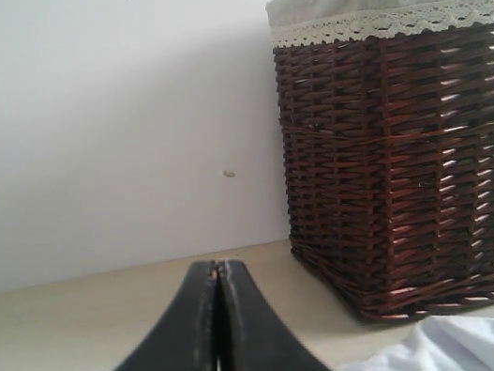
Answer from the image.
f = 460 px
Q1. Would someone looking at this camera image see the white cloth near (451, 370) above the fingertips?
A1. No.

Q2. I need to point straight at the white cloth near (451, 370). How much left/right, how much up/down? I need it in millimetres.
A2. 193 right, 213 down

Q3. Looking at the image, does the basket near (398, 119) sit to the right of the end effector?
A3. Yes.

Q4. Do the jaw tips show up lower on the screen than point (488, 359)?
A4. No.

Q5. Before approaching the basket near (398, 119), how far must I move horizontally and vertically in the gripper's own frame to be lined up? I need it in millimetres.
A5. 173 right, 35 down

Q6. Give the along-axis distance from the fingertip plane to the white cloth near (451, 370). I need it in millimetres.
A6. 199

